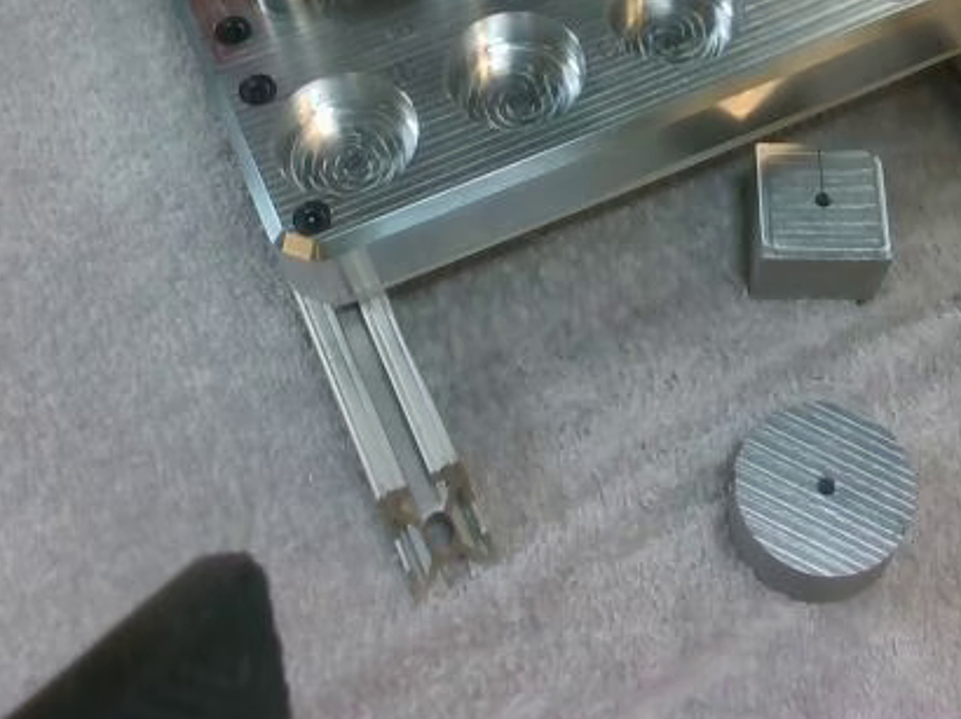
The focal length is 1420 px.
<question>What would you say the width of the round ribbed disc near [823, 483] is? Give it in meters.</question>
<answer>Just about 0.047 meters.</answer>
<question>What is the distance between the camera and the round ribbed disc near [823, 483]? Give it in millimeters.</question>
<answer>Estimated at 386 millimeters.</answer>
